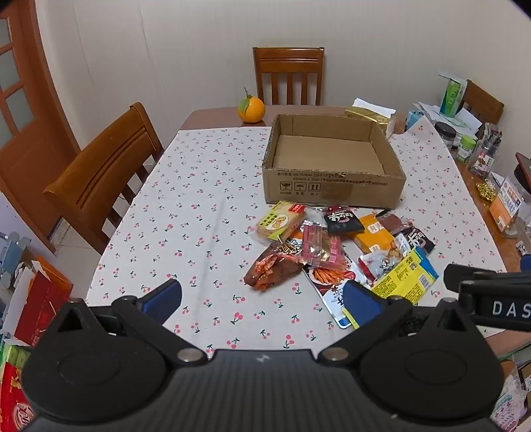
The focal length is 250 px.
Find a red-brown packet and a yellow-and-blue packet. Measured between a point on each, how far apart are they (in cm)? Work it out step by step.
Red-brown packet: at (270, 271), depth ≈ 33.9 cm
Yellow-and-blue packet: at (405, 279), depth ≈ 30.8 cm
Gap across the image ≈ 19.5 cm
Depth gap = 33.9 - 30.8 = 3.1 cm
Distance = √(gap across the image² + depth gap²) = √(19.5² + 3.1²) = 19.7 cm
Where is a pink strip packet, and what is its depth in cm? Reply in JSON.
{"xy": [318, 248], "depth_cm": 34.0}
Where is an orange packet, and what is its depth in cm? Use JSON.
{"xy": [373, 234], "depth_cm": 35.6}
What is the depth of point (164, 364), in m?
0.053
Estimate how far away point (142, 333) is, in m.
0.068
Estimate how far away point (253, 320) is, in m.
0.307
